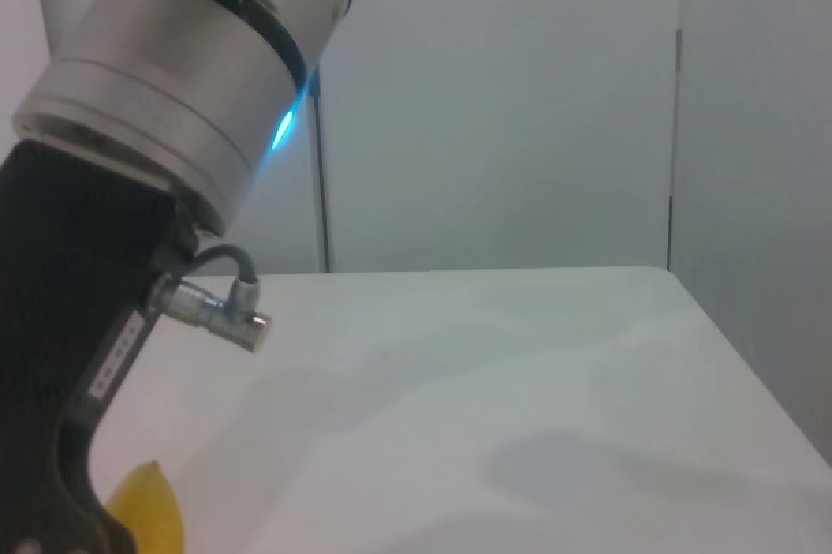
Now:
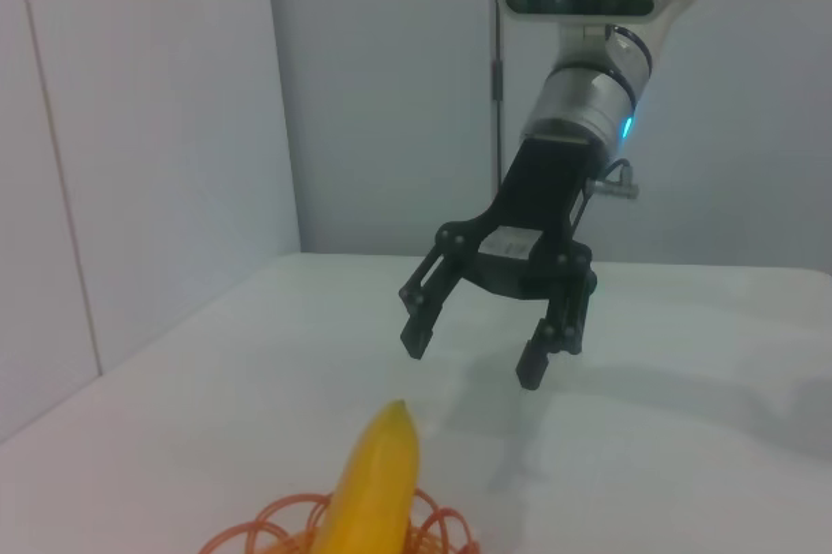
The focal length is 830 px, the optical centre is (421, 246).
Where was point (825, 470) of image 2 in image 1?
[705, 492]
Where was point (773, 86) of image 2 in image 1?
[603, 78]
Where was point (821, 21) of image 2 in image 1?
[647, 9]
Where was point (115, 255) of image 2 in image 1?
out of view
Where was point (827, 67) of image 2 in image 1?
[654, 57]
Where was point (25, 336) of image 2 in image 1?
out of view
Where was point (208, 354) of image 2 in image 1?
out of view
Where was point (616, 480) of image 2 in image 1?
[477, 534]
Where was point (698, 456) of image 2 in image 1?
[566, 490]
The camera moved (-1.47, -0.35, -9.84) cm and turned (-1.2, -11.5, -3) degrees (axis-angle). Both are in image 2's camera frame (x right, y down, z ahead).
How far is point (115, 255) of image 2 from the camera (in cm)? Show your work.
Match in image 1: out of view, so can't triangulate
Depth ≈ 67.8 cm
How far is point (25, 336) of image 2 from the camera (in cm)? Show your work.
Match in image 1: out of view, so can't triangulate
Depth ≈ 58.7 cm
